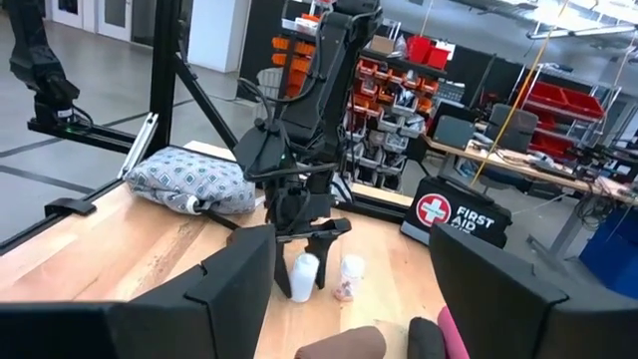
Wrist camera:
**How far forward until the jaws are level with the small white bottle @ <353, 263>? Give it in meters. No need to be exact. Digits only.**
0.29

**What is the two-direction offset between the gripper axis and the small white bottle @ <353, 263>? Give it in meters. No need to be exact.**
right 0.04 and down 0.22

